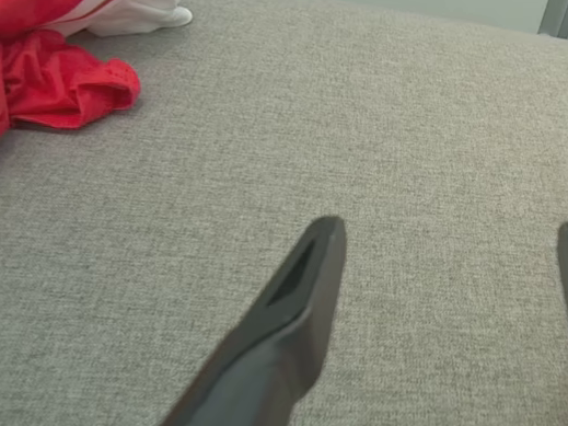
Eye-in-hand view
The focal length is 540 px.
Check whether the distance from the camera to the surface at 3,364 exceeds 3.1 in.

yes

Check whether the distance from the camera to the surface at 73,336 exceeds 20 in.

no

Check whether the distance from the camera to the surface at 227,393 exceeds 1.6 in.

yes

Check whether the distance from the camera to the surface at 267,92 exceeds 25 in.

no

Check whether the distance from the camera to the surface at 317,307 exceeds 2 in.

yes

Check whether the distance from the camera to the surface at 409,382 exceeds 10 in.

no

